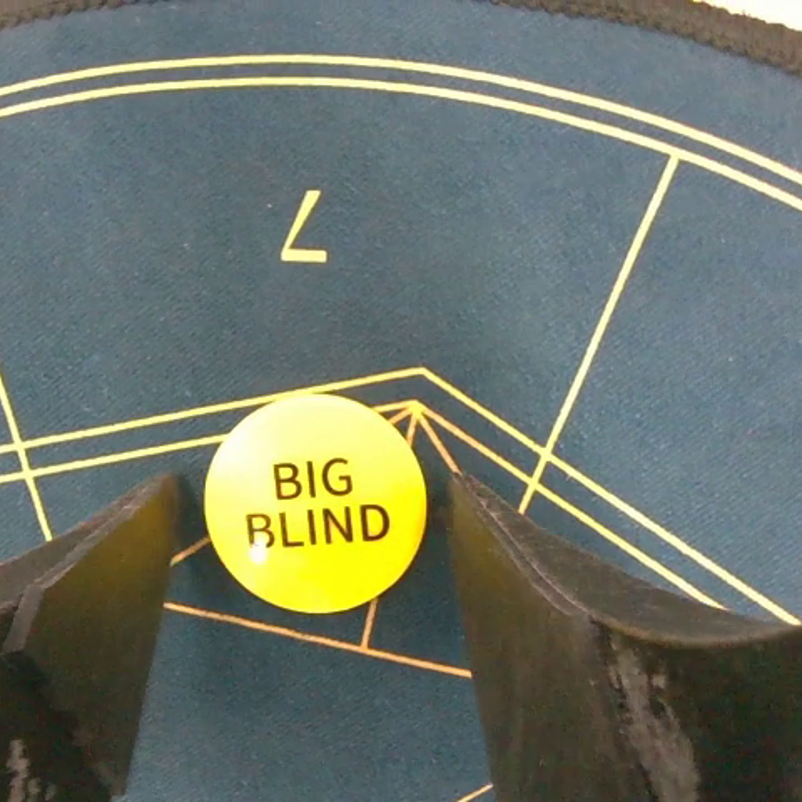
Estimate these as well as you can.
the yellow disc located at x=316, y=483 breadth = 50 millimetres
the yellow disc located at x=316, y=483 distance from viewpoint = 148 millimetres
